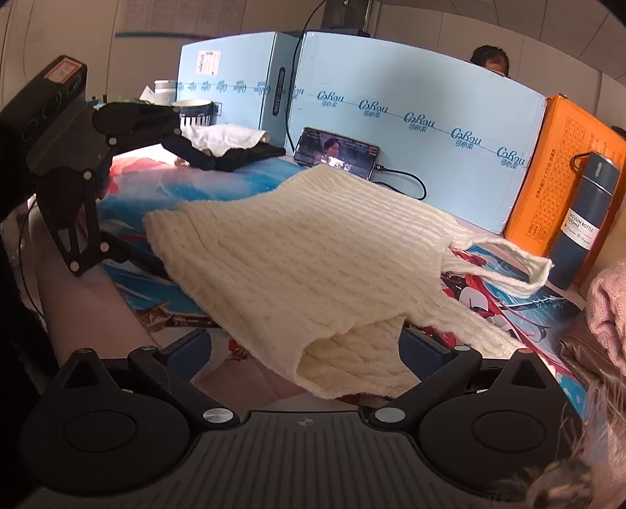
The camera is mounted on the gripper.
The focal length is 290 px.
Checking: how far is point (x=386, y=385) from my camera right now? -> It's about 0.152 m away.
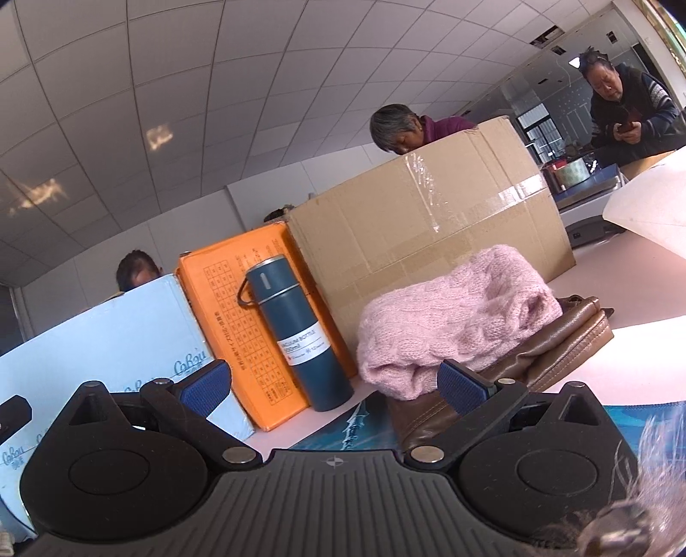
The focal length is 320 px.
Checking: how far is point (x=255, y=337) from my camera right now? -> It's about 0.463 m away.
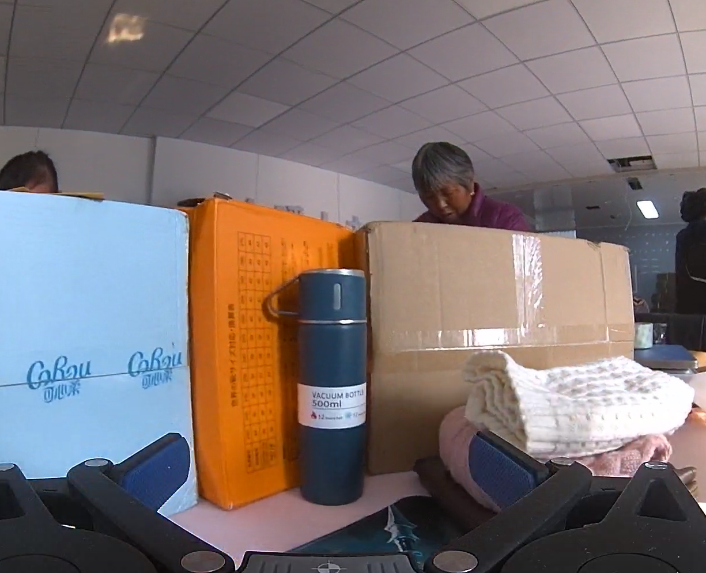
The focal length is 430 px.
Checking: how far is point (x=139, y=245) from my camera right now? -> It's about 0.327 m away.
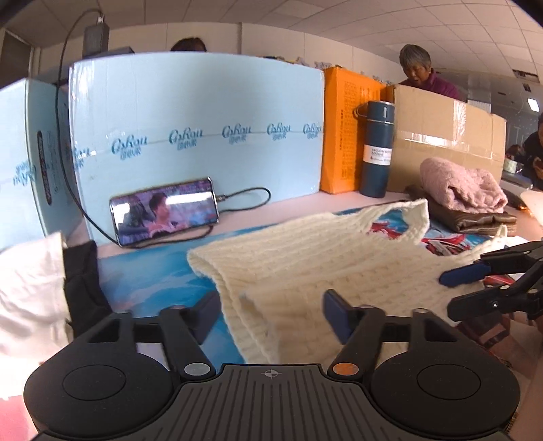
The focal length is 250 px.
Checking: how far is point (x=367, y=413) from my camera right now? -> It's about 0.043 m away.
